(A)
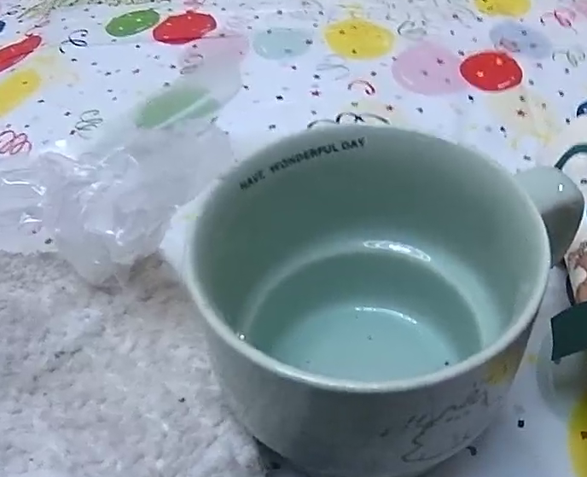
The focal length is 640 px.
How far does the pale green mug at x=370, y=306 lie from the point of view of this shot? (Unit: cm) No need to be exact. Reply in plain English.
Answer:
21 cm from the camera.
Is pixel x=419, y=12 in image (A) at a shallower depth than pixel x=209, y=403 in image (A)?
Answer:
no
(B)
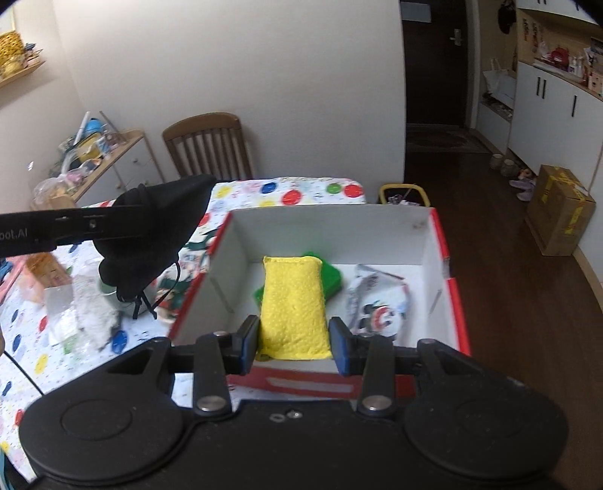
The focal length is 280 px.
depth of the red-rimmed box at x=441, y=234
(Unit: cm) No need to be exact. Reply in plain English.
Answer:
I'd say 29 cm.
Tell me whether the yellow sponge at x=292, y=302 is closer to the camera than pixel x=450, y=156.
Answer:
yes
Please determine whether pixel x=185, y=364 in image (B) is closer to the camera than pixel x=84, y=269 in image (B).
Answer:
yes
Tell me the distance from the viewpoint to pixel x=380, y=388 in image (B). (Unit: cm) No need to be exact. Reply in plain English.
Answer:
About 6 cm from the camera.
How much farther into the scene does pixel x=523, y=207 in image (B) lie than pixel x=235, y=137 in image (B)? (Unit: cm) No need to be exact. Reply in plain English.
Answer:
By about 34 cm.
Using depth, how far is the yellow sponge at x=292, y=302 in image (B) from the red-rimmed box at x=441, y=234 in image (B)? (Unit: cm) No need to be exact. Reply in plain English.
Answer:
Straight line: 23 cm.
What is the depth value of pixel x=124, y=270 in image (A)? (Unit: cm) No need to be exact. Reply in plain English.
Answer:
It's roughly 21 cm from the lens.
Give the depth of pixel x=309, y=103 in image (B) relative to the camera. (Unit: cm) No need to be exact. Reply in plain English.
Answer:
110 cm, roughly.
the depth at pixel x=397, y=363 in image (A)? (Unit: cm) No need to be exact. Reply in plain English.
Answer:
I'd estimate 20 cm.
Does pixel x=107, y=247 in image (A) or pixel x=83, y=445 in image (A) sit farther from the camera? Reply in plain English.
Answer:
It would be pixel x=107, y=247 in image (A).
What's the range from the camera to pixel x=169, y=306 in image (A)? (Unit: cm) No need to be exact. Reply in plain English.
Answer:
I'd say 20 cm.
